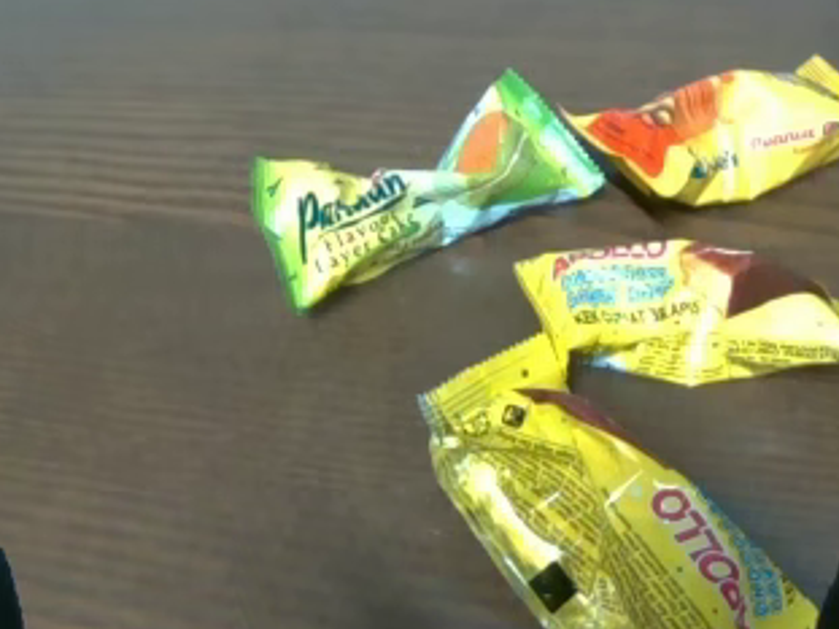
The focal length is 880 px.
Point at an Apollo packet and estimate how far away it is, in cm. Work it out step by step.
Position in the image: (683, 311)
Edges: (707, 247), (720, 379)
Size in pixels = √((720 − 707)² + (379 − 247)²) = 133 px
Actual size ≈ 4.1 cm
Depth = focal length × actual size ÷ size in pixels = 880 × 4.1 ÷ 133 = 27.1 cm
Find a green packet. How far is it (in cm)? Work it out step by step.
Position in the image: (346, 222)
Edges: (268, 240), (563, 122)
Size in pixels = √((563 − 268)² + (240 − 122)²) = 318 px
Actual size ≈ 11.4 cm
Depth = focal length × actual size ÷ size in pixels = 880 × 11.4 ÷ 318 = 31.5 cm
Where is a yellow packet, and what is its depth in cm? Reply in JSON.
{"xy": [664, 600], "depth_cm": 20.0}
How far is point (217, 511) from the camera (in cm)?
25.3
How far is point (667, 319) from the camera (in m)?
0.265
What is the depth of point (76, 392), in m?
0.286
